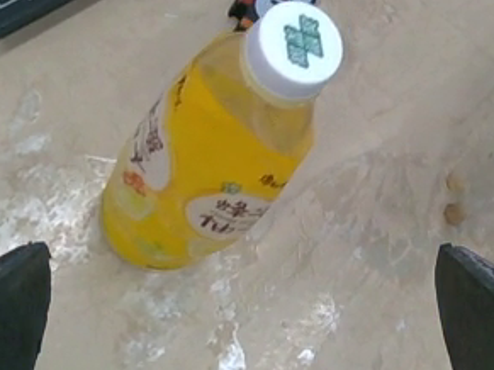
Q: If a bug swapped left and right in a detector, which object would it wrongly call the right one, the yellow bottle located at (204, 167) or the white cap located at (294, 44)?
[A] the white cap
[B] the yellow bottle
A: [B] the yellow bottle
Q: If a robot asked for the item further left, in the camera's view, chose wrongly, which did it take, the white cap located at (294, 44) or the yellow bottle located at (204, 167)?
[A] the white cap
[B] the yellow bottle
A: [A] the white cap
